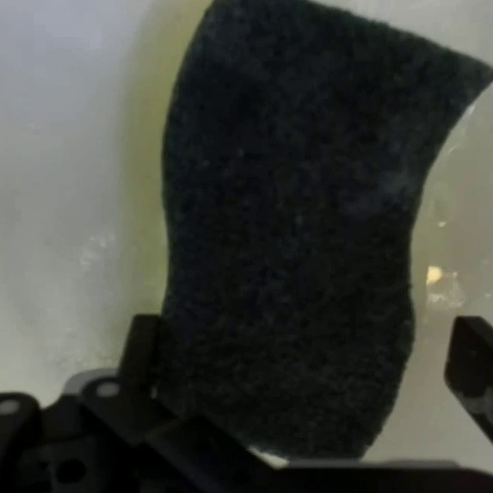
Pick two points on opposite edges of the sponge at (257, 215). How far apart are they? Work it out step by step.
Physical size ≈ 6.6 cm
Opposite edges: (164, 186), (410, 264)
Apparent size = sqrt((410 - 164)^2 + (264 - 186)^2) = 258 px
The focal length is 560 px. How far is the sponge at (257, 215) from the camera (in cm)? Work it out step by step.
Depth = focal length * physical size / apparent size = 560 * 6.6 / 258 = 14.3 cm
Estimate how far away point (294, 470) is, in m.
0.094
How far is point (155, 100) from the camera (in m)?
0.153
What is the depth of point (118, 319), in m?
0.169
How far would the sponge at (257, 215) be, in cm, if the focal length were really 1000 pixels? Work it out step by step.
Depth = focal length * physical size / apparent size = 1000 * 6.6 / 258 = 25.6 cm
